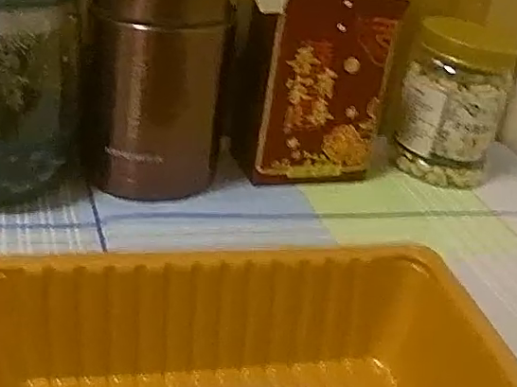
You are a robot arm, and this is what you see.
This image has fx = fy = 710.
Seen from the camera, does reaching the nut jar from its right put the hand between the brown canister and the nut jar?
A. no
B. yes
A. no
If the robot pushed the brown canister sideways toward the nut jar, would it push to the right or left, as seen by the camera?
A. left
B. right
B. right
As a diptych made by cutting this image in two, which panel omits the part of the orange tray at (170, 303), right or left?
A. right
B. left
A. right
